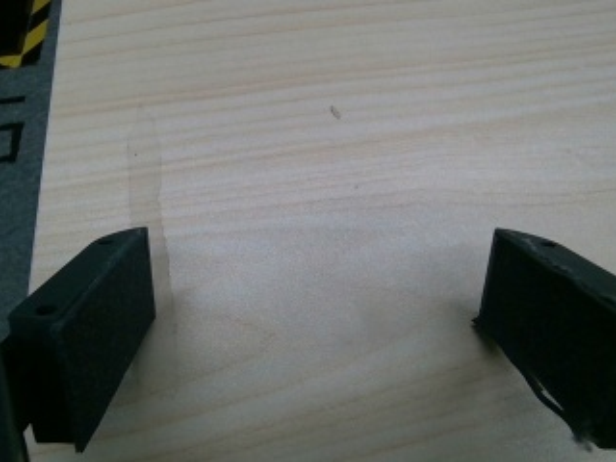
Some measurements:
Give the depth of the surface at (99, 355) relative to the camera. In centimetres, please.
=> 6.7
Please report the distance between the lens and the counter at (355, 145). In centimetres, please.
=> 13.0
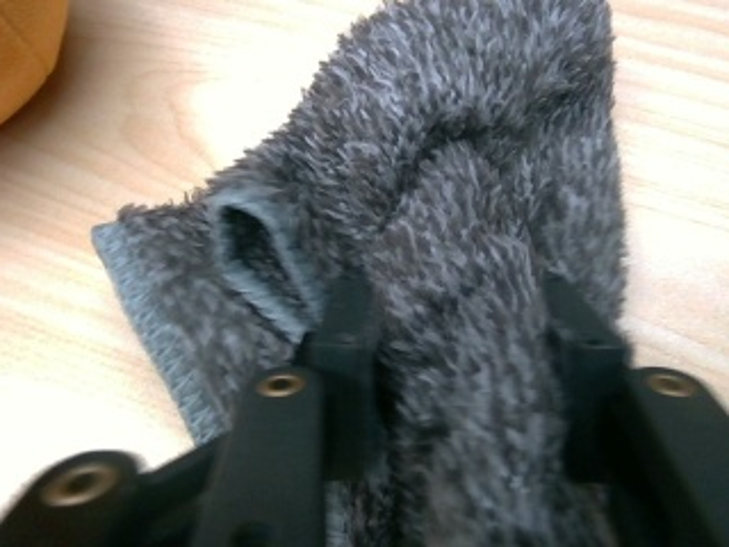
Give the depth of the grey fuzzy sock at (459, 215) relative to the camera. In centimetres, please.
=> 9.0
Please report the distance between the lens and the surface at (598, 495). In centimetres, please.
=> 7.1
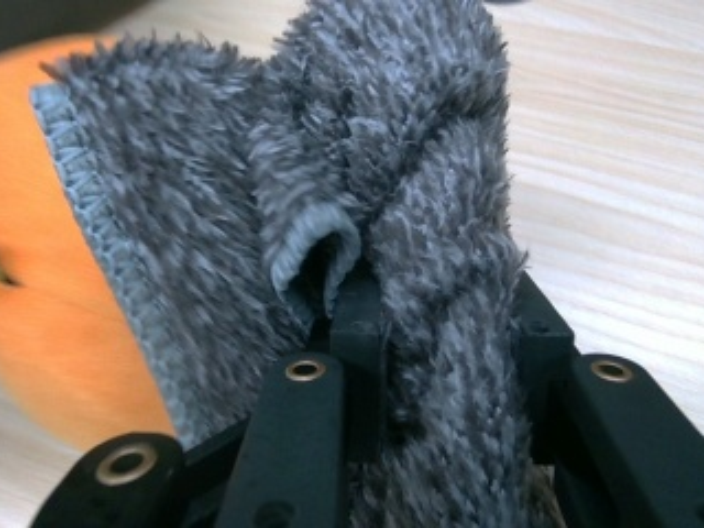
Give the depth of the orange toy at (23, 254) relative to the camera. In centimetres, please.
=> 9.6
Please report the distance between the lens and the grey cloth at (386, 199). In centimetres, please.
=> 8.3
